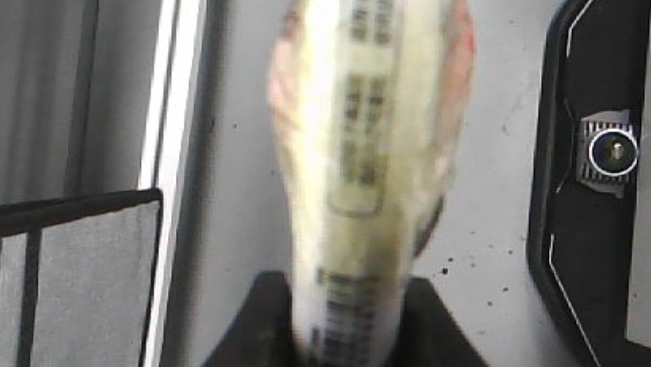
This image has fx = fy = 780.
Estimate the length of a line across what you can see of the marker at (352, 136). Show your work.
True span ≈ 2.0 cm
Endpoints: (275, 126), (453, 149)
Apparent span = √((453 - 275)² + (149 - 126)²) = 179 px
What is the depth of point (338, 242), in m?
0.086
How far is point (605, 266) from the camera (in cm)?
84.6
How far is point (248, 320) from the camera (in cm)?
9.7
